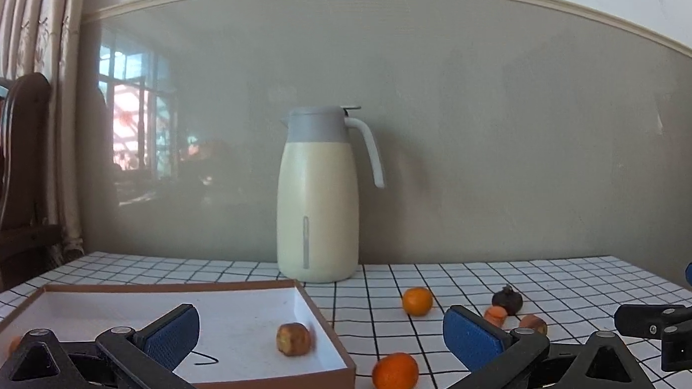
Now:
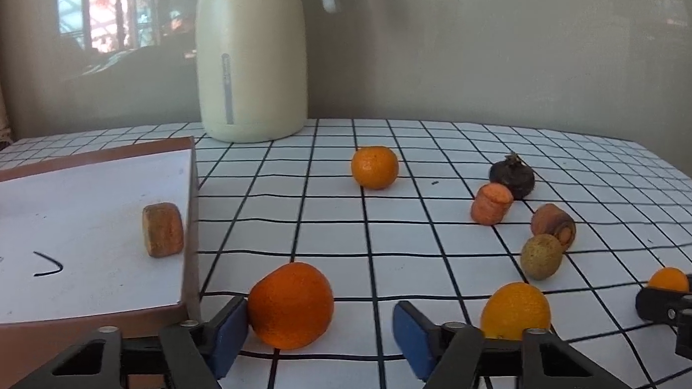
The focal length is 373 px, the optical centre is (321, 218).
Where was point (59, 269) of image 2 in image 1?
[215, 361]
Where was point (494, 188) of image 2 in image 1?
[495, 309]
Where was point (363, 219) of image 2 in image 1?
[414, 334]
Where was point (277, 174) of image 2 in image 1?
[349, 307]
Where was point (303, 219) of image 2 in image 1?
[377, 335]
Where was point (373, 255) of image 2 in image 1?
[425, 353]
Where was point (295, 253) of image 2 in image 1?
[379, 353]
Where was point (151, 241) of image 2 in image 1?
[290, 345]
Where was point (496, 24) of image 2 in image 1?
[495, 182]
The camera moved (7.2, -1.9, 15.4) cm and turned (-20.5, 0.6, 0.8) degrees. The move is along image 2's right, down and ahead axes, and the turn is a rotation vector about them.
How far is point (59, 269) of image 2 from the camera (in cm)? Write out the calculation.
Match in image 1: (215, 361)
Lens distortion: too large to triangulate
Estimated depth ~ 20.6 cm
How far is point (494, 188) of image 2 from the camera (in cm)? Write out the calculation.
Match in image 1: (495, 309)
Lens distortion: too large to triangulate
Estimated depth ~ 25.4 cm
